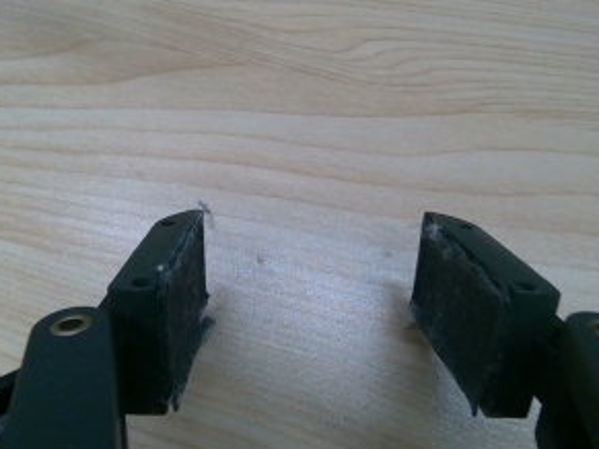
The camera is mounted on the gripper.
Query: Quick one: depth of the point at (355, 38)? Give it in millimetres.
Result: 166 mm
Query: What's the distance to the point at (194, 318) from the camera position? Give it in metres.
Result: 0.089 m
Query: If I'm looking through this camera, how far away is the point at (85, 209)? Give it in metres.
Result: 0.122 m
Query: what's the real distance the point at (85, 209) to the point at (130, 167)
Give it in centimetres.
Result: 1.8 cm
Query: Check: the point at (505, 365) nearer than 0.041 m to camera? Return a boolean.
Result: False
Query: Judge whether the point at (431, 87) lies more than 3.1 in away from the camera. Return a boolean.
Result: True
